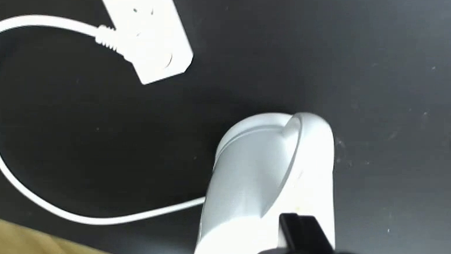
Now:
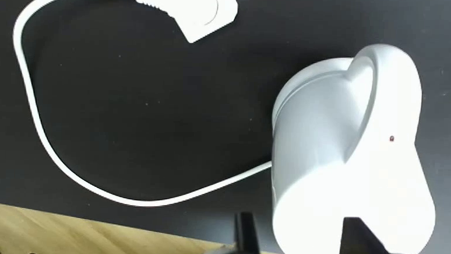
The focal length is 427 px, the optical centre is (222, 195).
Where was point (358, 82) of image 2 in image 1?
[289, 142]
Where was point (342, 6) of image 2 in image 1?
[286, 73]
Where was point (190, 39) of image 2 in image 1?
[143, 82]
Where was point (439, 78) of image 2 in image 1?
[365, 148]
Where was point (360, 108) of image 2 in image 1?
[284, 168]
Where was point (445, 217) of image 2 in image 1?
out of view
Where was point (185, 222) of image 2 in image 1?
[118, 244]
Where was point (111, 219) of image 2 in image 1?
[51, 231]
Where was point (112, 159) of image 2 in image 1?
[59, 174]
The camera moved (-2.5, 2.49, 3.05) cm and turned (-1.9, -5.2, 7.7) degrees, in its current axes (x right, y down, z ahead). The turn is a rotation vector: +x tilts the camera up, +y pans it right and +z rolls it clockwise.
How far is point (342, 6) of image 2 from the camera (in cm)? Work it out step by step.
Match in image 1: (286, 73)
Lens distortion: small
With the camera's turn undone = (286, 73) rotated by (1.9, 5.2, -7.7) degrees = (309, 45)
Parallax in y = 45 - 6 = 39 px
Pixels from centre = 45 - 195 = -150 px
Depth = (focal length · move down - pixels from centre · move ahead) / parallax = (427 · 2.49 - (-150) · 3.05) / 39 = (1063.23 - (-457.5)) / 39 = 1520.73 / 39 = 39.0 cm
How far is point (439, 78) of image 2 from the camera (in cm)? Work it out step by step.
Match in image 1: (365, 148)
Lens distortion: small
With the camera's turn undone = (365, 148) rotated by (1.9, 5.2, -7.7) degrees = (401, 110)
Parallax in x = 401 - 439 = -38 px
Pixels from centre = 401 - 222 = 179 px
Depth = (focal length · move right - pixels from centre · move ahead) / parallax = (427 · (-2.5) - 179 · 3.05) / (-38) = (-1067.5 - 545.95) / (-38) = -1613.45 / (-38) = 42.5 cm
